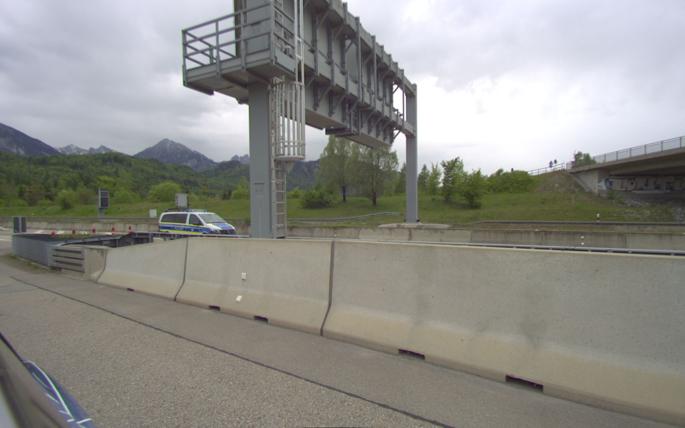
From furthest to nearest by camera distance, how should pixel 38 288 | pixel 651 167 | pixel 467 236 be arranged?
pixel 651 167, pixel 467 236, pixel 38 288

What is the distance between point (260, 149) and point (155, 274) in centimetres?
375

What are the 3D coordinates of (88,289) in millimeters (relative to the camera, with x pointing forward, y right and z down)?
(7902, -5519, 1659)

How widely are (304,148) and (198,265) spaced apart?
3851 mm

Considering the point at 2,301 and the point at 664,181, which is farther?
the point at 664,181

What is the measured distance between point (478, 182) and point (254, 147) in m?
44.0

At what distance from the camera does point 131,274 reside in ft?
25.6

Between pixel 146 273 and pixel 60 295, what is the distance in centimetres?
177

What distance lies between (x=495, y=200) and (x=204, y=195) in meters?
49.6

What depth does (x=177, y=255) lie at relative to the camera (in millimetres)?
6839

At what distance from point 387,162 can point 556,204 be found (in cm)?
2385

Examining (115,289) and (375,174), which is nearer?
(115,289)

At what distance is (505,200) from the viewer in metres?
51.8

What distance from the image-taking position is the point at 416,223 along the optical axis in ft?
73.1

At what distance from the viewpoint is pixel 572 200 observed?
162 ft

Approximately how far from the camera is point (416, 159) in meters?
22.5

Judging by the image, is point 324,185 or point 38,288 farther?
point 324,185

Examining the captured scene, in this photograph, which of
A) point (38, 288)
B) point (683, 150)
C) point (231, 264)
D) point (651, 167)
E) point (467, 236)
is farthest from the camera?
point (651, 167)

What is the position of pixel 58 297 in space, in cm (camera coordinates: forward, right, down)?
(714, -559, 165)

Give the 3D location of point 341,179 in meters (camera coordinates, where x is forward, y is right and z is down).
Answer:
(55.79, 0.71, -5.05)

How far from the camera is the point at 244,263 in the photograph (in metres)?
5.57

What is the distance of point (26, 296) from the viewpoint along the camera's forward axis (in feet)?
23.5

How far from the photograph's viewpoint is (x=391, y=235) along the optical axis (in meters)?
22.3
